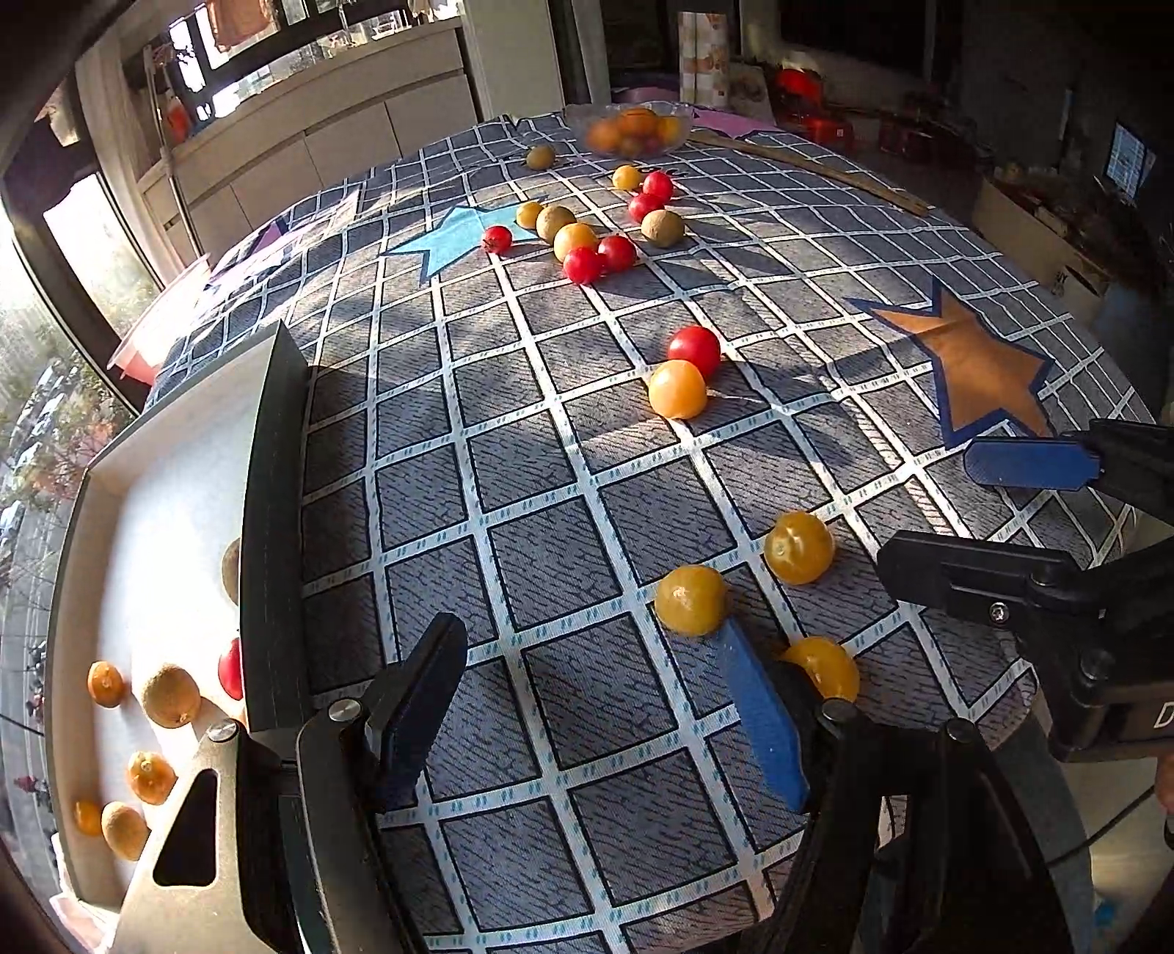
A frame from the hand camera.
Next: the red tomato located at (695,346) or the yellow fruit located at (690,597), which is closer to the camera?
The yellow fruit.

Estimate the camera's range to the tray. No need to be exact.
180 millimeters.

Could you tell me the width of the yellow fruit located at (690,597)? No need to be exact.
19 millimeters.

